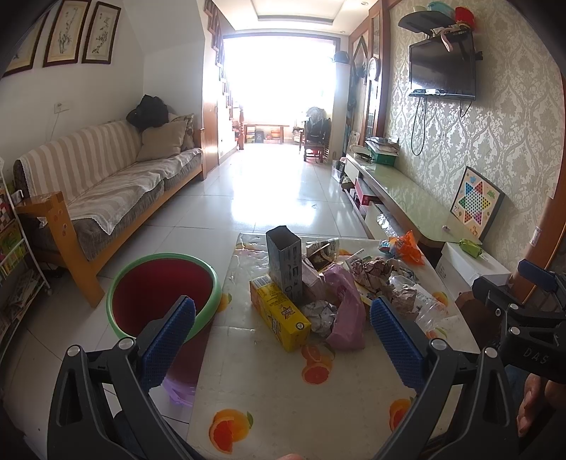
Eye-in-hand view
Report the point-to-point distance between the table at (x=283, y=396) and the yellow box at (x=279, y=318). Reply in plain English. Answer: I'd say 11.9 centimeters.
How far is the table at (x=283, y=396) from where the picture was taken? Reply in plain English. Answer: Roughly 24.7 centimeters.
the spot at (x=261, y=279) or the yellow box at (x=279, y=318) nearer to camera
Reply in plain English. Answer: The yellow box at (x=279, y=318) is in front.
